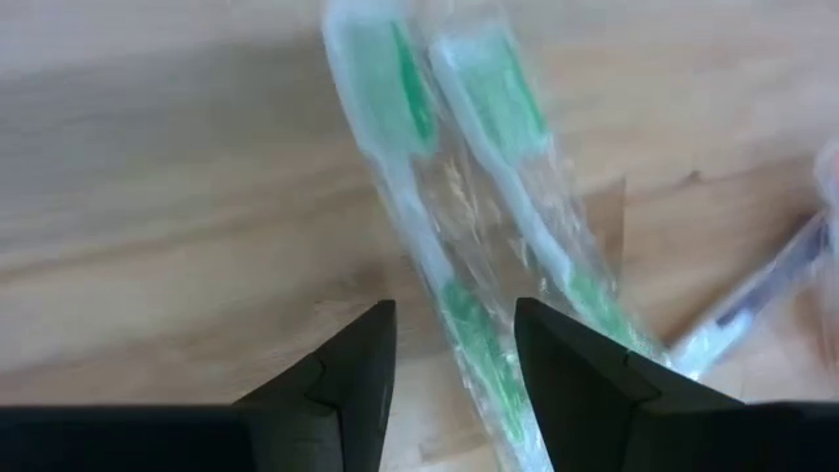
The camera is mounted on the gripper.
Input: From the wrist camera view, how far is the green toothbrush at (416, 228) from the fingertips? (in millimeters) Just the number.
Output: 25
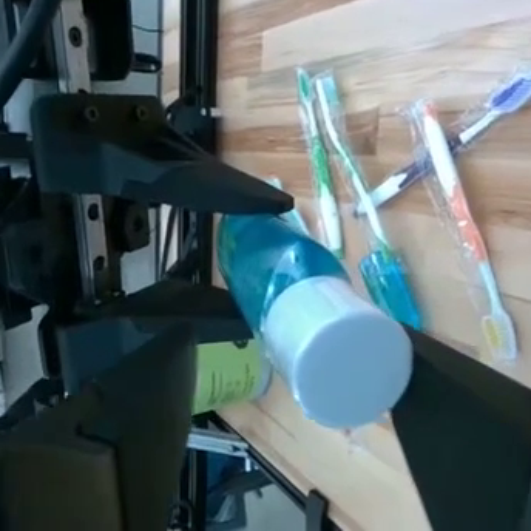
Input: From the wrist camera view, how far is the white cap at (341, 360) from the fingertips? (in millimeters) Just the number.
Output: 24
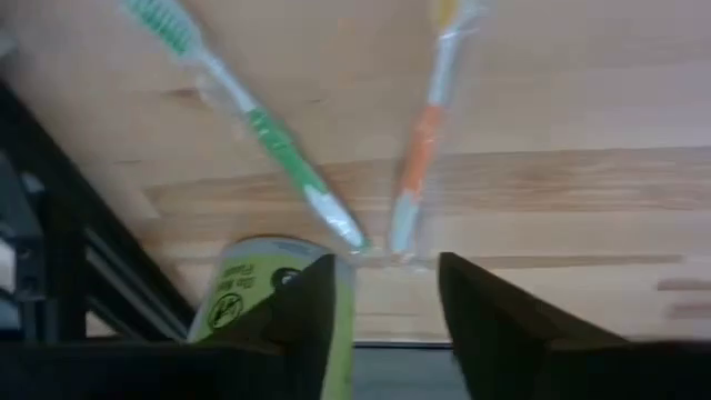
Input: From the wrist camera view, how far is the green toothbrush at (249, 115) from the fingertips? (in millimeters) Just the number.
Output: 112
